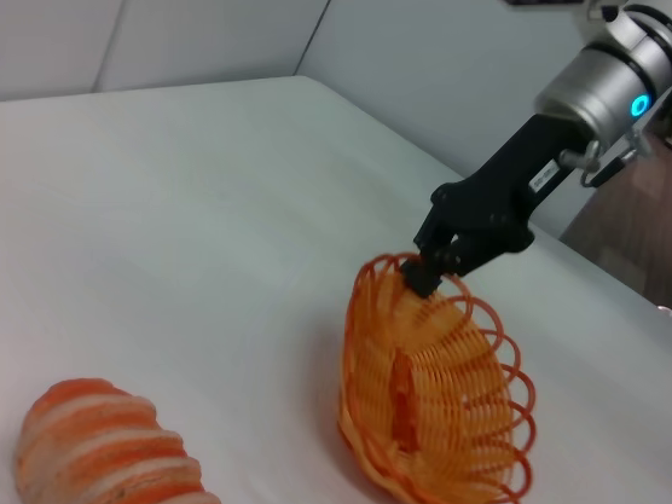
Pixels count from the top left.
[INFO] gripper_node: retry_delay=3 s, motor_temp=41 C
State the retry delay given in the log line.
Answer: 3 s
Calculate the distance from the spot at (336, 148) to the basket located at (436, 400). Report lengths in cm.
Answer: Straight line: 39.4 centimeters.
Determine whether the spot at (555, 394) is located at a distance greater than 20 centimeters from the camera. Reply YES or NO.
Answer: YES.
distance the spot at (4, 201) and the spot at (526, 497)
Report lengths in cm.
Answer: I'd say 35.0 centimeters.
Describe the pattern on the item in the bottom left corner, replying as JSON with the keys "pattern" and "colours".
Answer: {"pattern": "stripes", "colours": ["orange", "pale cream"]}
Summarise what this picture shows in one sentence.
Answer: A black and silver robotic gripper holds the rim of a tilted orange woven basket over a white surface, with a striped, bread-like item at the lower left.
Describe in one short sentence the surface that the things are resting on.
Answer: They are on a plain, smooth, white surface.
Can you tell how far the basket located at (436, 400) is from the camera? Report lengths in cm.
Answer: Looks like 42.8 centimeters.
